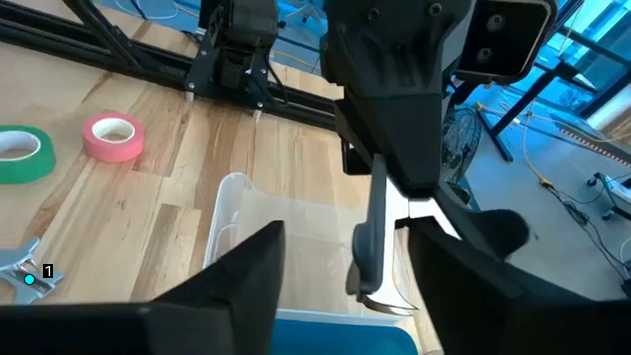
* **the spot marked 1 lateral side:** left
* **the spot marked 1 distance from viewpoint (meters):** 0.260
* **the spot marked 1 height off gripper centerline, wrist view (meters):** 0.115 down
